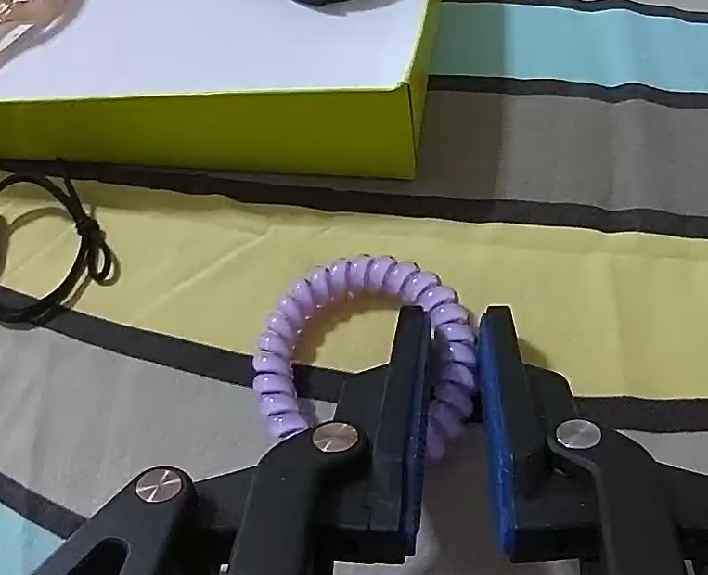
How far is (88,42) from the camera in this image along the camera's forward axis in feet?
0.693

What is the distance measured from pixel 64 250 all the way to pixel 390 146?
104 millimetres

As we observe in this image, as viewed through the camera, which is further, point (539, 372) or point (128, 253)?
point (128, 253)

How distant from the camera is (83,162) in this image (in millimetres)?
174

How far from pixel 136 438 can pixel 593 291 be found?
0.115m

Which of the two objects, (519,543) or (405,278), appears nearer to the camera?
(519,543)

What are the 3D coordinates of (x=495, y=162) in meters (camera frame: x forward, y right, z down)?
(0.150, 0.038, -0.034)

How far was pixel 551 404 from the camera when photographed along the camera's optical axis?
8.9 centimetres

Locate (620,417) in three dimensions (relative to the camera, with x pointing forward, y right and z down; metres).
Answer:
(0.112, 0.056, 0.030)

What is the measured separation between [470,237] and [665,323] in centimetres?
5.3

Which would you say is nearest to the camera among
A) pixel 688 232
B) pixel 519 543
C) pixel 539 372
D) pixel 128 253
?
pixel 519 543

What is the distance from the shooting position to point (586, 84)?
0.159 m

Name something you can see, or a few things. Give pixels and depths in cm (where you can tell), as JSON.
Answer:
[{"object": "green box", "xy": [156, 125], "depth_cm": 14.7}, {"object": "purple coil hair tie", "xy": [352, 338]}]

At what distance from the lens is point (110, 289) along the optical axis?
15.0 centimetres

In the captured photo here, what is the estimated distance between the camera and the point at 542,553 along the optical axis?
0.070 meters

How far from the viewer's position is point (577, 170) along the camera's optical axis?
0.474 feet

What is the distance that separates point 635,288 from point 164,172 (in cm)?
13.7

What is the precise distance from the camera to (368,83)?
17.2 centimetres
